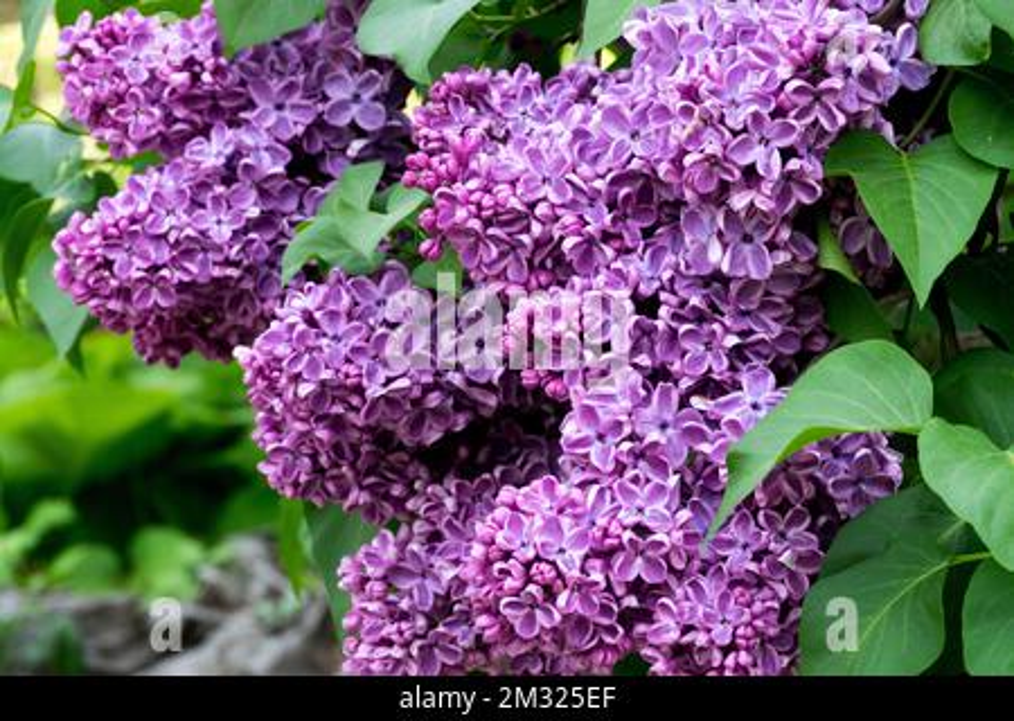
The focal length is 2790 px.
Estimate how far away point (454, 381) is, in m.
1.015
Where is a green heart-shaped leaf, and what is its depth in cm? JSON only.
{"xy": [832, 411], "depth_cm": 90.9}
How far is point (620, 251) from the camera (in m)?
0.982
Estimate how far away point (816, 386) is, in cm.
92.0
